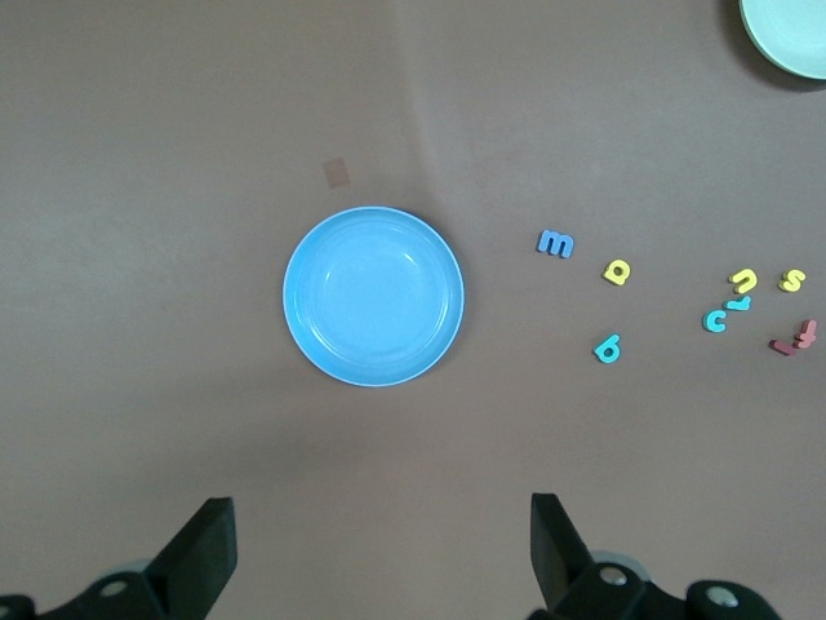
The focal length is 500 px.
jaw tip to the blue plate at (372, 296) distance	16 in
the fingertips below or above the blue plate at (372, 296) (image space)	below
